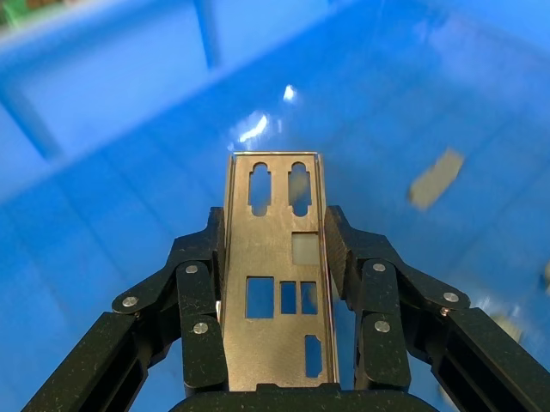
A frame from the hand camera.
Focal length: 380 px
(1) Work out which of point (x=270, y=324) and point (x=122, y=228) is closer to the camera.
Solution: Point (x=270, y=324).
(2) Work out which of point (x=466, y=237) and point (x=479, y=134) is closer to the camera.
Solution: Point (x=466, y=237).
(3) Work out which of point (x=215, y=86) and point (x=534, y=141) is closer to the camera.
Solution: Point (x=534, y=141).
(4) What's the distance to point (x=223, y=126) from the camera position? No need to be exact.
Solution: Approximately 269 mm.
